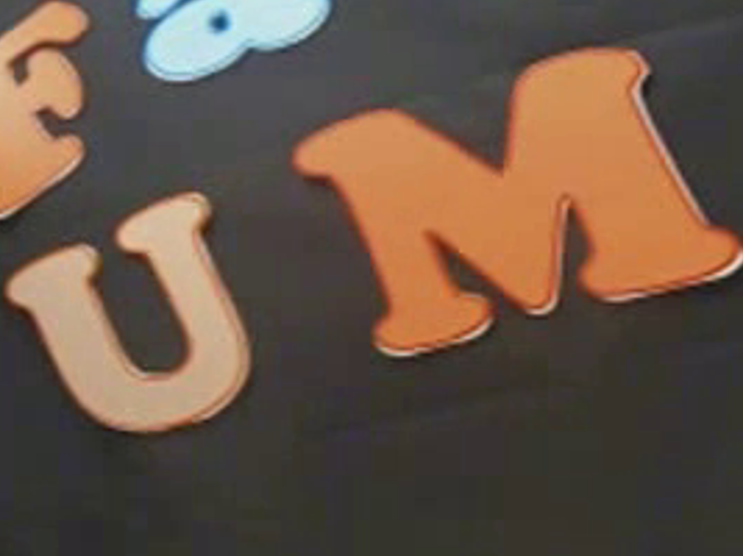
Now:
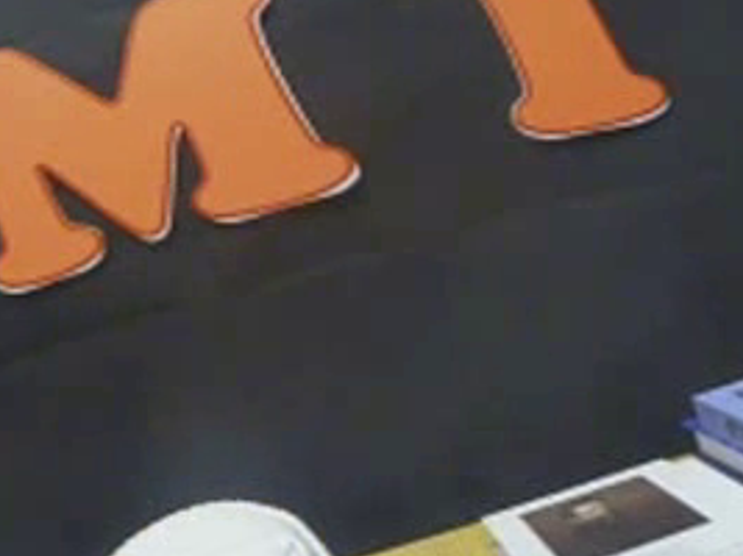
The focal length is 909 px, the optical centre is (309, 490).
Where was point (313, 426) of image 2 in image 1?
[676, 508]
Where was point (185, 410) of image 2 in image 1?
[551, 481]
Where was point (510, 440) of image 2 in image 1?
out of view
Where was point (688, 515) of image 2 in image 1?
out of view
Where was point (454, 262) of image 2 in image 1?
out of view
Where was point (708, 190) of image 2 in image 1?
out of view
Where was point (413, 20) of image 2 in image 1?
out of view
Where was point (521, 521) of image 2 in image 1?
out of view
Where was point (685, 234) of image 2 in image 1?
out of view
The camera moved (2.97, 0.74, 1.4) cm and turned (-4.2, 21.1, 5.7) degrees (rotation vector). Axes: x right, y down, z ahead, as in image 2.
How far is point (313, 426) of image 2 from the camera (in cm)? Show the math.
In image 1: (676, 508)
Lens distortion: too large to triangulate
Depth by eye: about 87.3 cm
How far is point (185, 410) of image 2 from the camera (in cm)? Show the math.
In image 1: (551, 481)
Lens distortion: too large to triangulate
Depth by eye: about 86.6 cm
